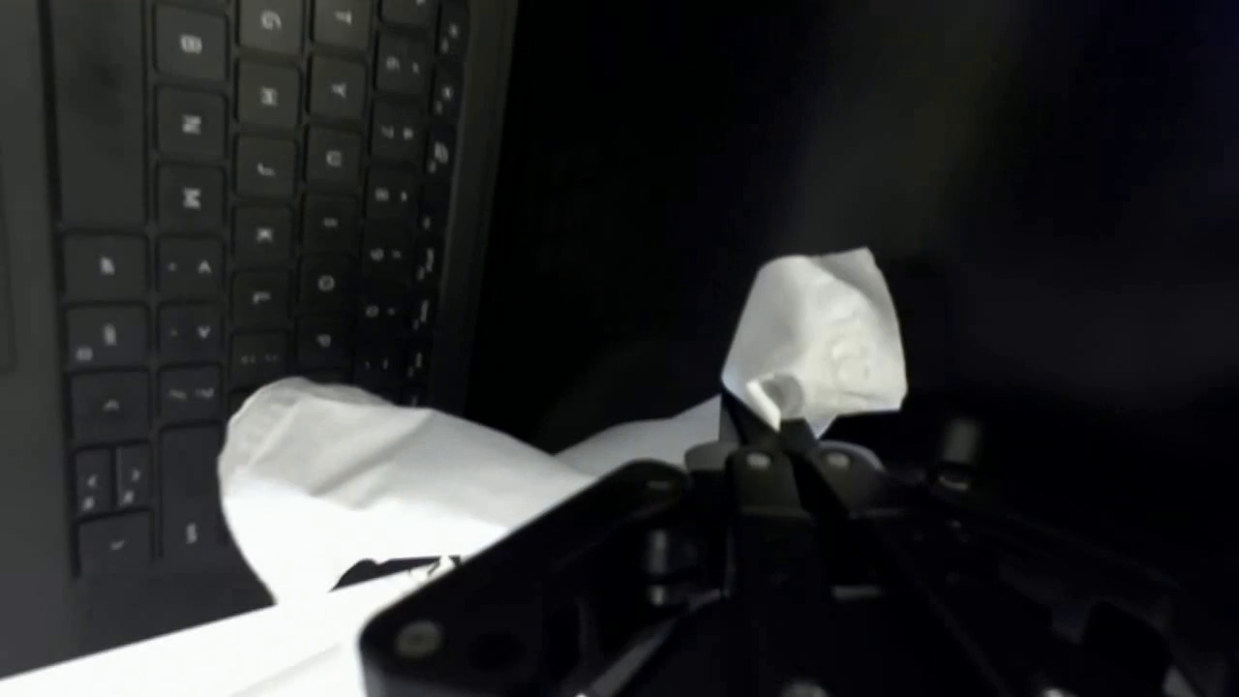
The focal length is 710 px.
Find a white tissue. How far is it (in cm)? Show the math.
Pixel: (815, 356)
Opposite edges: (728, 354), (898, 335)
Span in the image = √((898 - 728)² + (354 - 335)²) = 171 px
Actual span ≈ 3.8 cm
Depth = focal length · actual span / span in the image = 710 · 3.8 / 171 = 15.8 cm
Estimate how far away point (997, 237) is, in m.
0.172
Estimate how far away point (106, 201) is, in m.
0.181
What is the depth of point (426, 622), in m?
0.087
